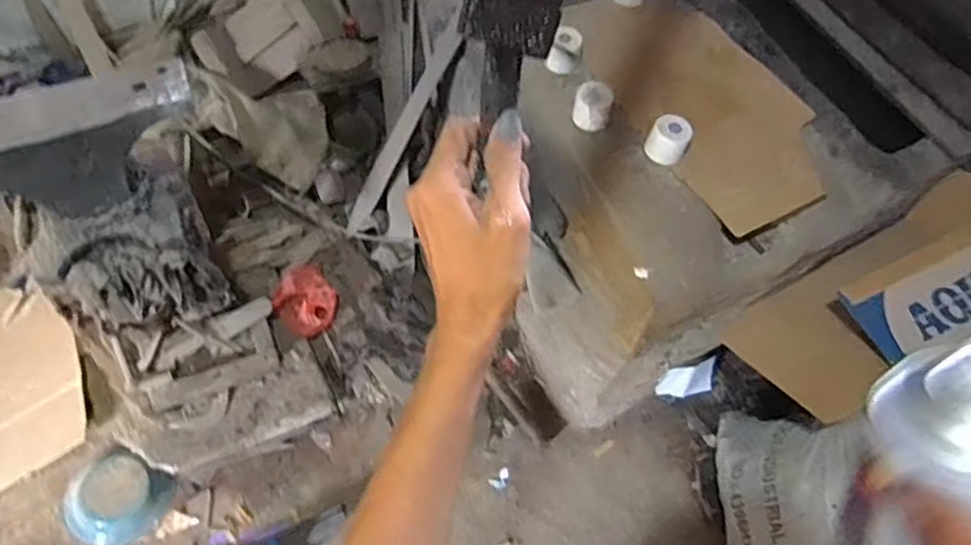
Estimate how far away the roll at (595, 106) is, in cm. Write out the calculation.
Edges: (593, 80), (593, 132)
Real size ≈ 9.1 cm
Size in pixels = 132 − 80 = 52 px
Focal length ≈ 670 px
Distance from the camera = focal length × real size / size in pixels = 670 × 9.1 / 52 = 117.2 cm
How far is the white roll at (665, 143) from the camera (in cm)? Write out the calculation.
Edges: (680, 116), (656, 164)
Real size ≈ 8.9 cm
Size in pixels = √((680 − 656)² + (164 − 116)²) = 54 px
Distance from the camera = focal length × real size / size in pixels = 670 × 8.9 / 54 = 110.4 cm
